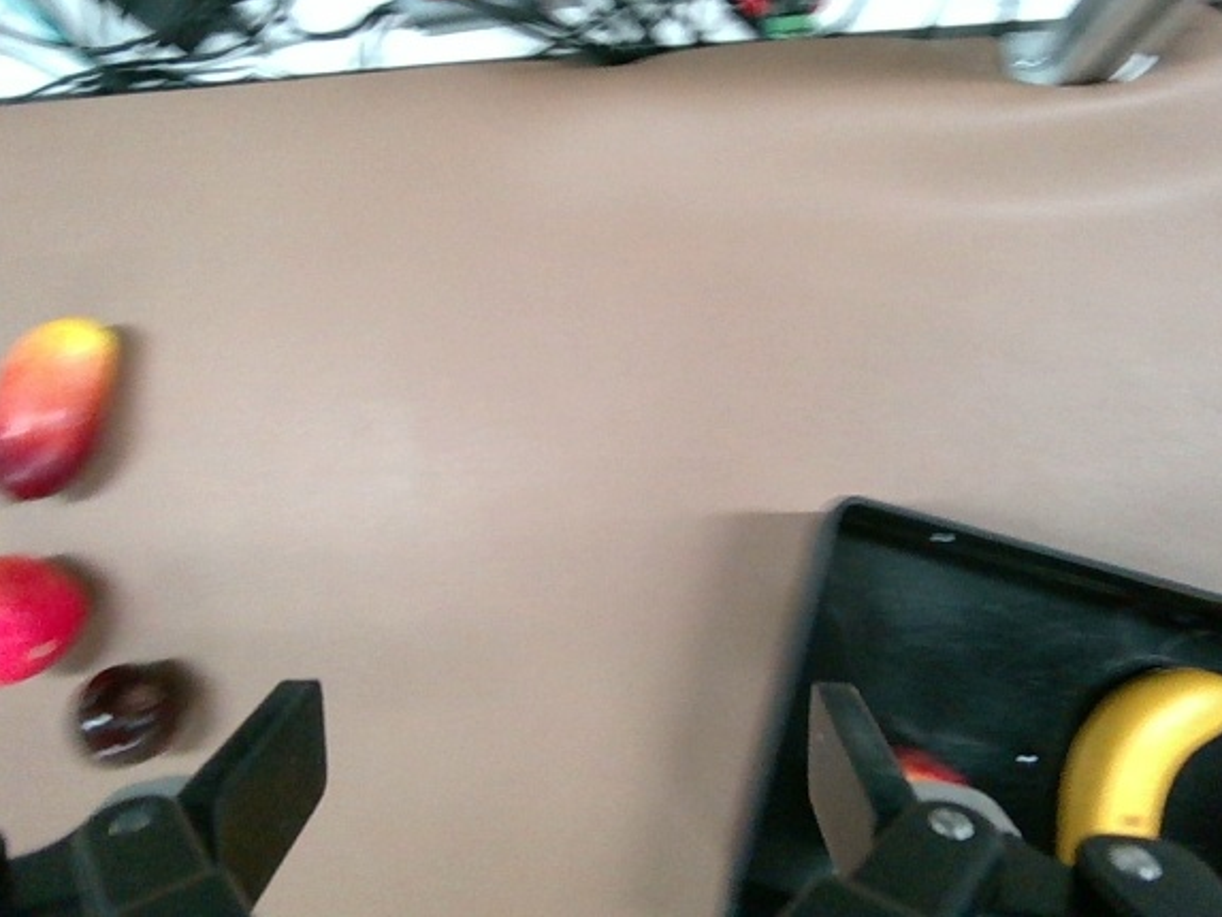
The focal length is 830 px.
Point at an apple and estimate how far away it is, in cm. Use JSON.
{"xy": [7, 613], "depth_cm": 48.6}
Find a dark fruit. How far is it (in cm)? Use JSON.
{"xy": [131, 704], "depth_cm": 48.6}
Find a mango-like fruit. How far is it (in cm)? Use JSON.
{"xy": [45, 410], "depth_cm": 50.8}
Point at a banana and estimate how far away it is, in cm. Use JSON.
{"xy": [1127, 758], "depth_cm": 43.2}
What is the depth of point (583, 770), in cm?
50.2
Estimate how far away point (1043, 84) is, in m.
0.510
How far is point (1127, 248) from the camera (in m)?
0.495
